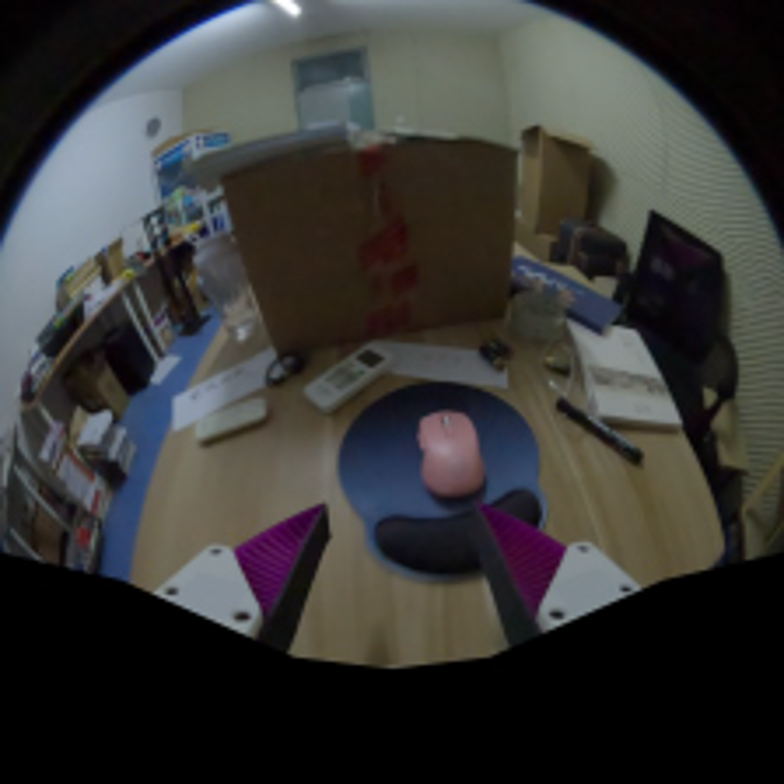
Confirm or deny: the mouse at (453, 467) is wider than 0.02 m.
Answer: yes
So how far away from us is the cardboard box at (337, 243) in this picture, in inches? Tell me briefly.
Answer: The camera is separated from the cardboard box at (337, 243) by 15 in.
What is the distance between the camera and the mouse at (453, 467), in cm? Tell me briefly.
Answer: The range from the camera to the mouse at (453, 467) is 28 cm.
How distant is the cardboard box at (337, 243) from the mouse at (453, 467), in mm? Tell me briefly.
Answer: The straight-line distance between the mouse at (453, 467) and the cardboard box at (337, 243) is 317 mm.
